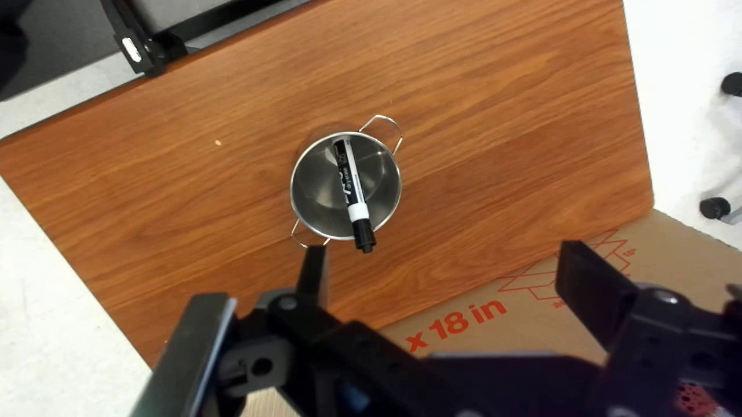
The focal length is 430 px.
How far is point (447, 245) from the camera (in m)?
0.48
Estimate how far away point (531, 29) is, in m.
0.41
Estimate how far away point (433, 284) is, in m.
0.49
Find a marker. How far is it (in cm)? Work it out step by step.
Pixel: (341, 145)
Edge pixels: (340, 138), (368, 252)
Apparent span = sqrt((368 - 340)^2 + (252 - 138)^2) = 117 px
True span ≈ 10.8 cm
Distance = focal length * true span / apparent span = 430 * 10.8 / 117 = 39.7 cm
